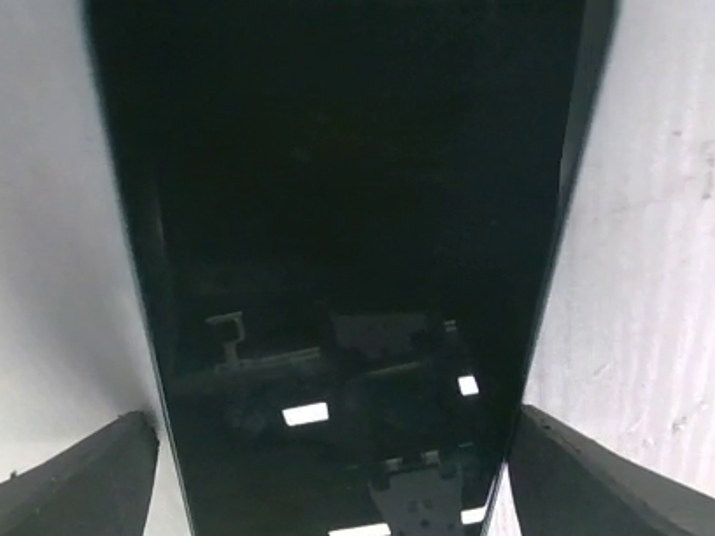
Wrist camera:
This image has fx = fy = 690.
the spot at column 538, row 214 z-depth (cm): 11.5
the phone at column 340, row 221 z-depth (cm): 11.3
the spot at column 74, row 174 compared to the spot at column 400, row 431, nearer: spot at column 74, row 174
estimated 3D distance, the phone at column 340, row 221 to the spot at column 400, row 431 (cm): 5.0
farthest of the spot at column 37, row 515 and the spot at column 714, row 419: spot at column 714, row 419
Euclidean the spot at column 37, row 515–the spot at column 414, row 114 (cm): 7.7
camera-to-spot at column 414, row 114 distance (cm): 10.4
